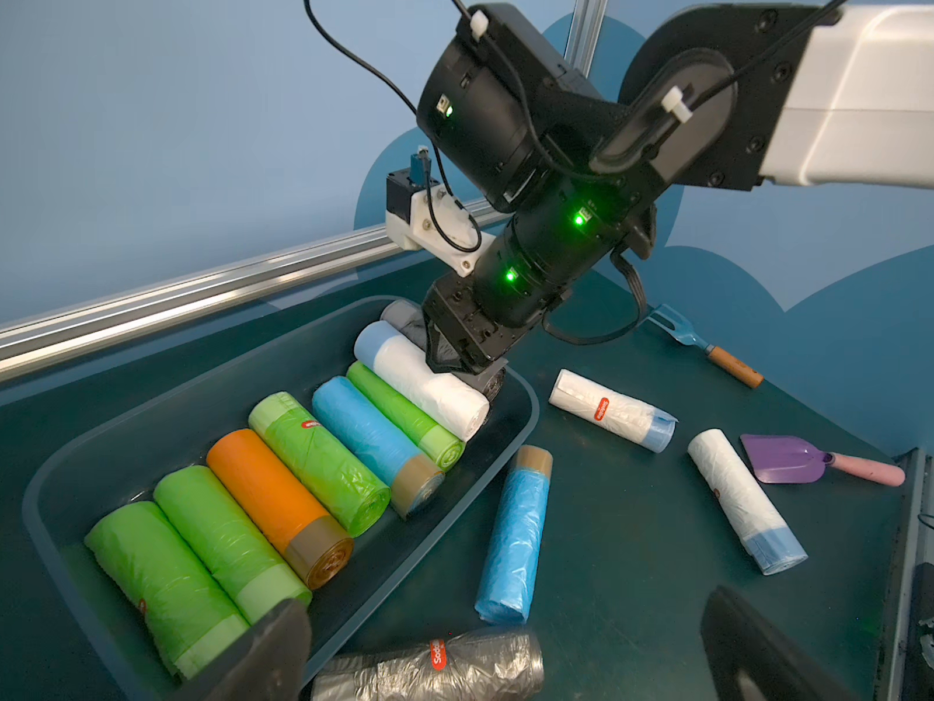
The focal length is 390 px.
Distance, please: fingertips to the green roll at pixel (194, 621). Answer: 0.270 metres
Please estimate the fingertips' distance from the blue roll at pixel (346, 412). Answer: 0.310 metres
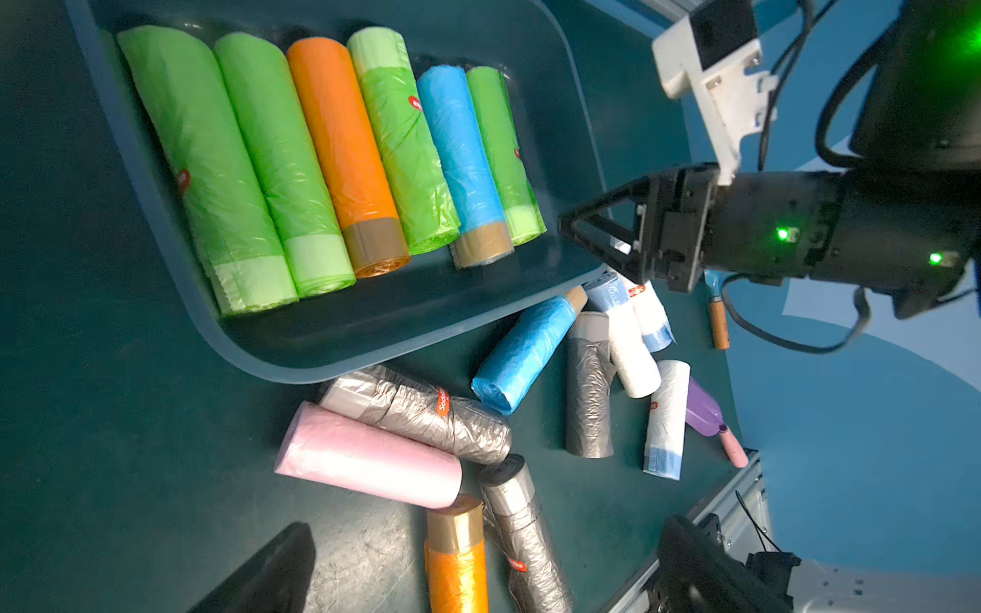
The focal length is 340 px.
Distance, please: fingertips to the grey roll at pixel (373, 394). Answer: 0.154 metres
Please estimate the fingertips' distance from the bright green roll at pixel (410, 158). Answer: 0.233 metres
